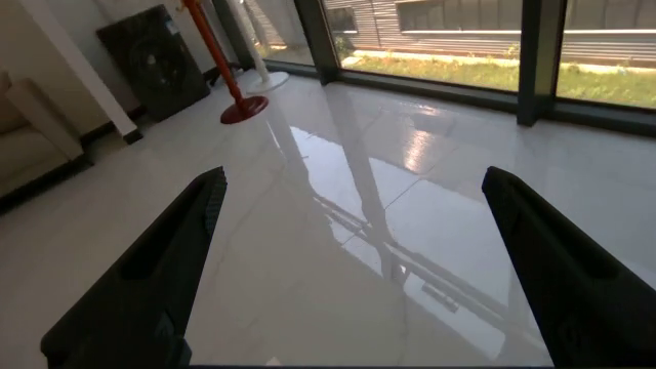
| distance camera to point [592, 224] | 0.787 meters |
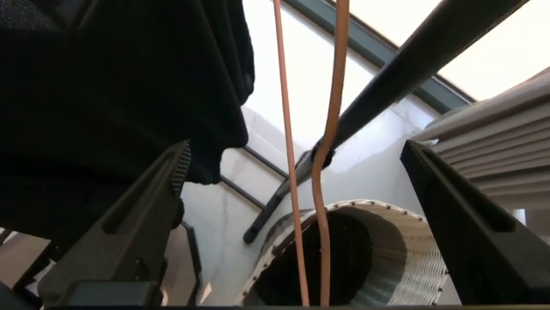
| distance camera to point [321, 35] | 1.170 meters |
